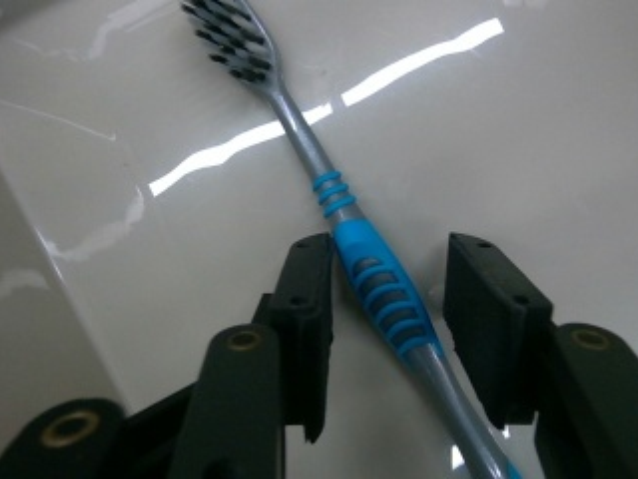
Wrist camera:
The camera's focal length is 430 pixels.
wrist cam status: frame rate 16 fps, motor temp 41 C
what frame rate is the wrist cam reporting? The wrist cam is reporting 16 fps.
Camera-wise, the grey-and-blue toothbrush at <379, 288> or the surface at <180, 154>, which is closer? the grey-and-blue toothbrush at <379, 288>
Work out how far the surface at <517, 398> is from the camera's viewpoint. It's roughly 7.0 centimetres from the lens.
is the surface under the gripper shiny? yes, it shows reflections
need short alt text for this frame Black gripper jaws around a toothbrush
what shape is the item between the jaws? long and thin
